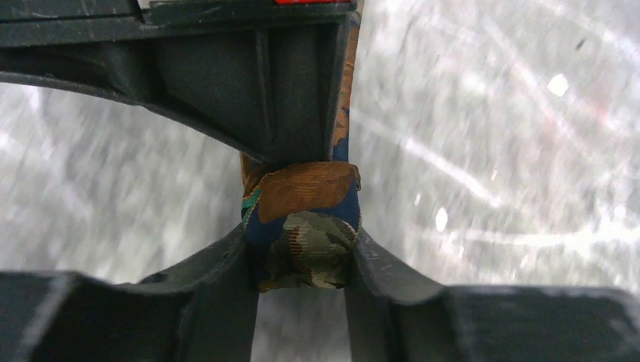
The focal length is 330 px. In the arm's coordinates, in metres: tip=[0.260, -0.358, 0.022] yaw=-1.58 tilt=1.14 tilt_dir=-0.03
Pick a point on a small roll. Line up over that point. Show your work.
Small roll: at (306, 188)
Going straight down, the gripper lands at: (305, 221)
Gap right in the image: about 0.000 m
Gap up in the image: about 0.006 m
Image right, in the arm's axes = (cos(yaw), sin(yaw)) = (cos(-1.58), sin(-1.58)) = (-0.009, -1.000)
Image up, in the arm's axes = (-sin(yaw), cos(yaw)) = (1.000, -0.009)
Move = gap right * image right + gap up * image up = 0.000 * (-0.009, -1.000) + 0.006 * (1.000, -0.009) = (0.006, 0.000) m
Target = tip + move = (0.260, -0.358) + (0.006, 0.000) = (0.266, -0.358) m
Length of the move = sqrt(0.006^2 + 0.000^2) = 0.006 m
Already lined up (within 0.02 m)? 0.006 < 0.02, so yes
